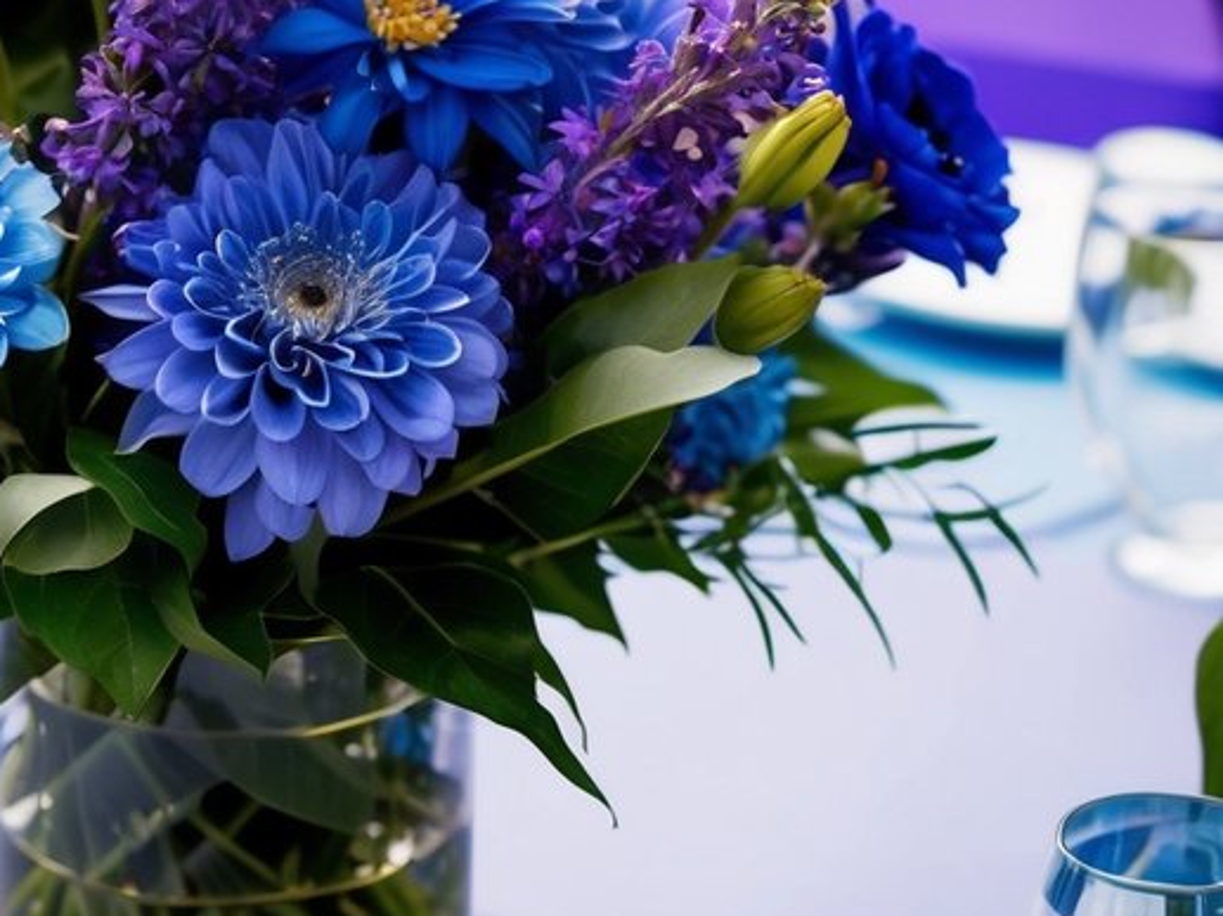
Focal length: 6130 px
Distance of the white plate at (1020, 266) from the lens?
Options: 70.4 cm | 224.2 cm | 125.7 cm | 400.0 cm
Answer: 224.2 cm
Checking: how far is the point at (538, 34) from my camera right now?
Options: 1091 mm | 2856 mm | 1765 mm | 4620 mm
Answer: 1765 mm
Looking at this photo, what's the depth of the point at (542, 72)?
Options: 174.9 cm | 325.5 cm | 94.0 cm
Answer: 174.9 cm
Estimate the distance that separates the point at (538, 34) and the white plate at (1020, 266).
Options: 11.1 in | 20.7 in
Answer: 20.7 in
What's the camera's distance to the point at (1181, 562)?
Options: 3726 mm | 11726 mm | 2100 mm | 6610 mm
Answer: 2100 mm
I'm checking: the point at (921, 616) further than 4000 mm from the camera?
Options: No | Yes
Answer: No
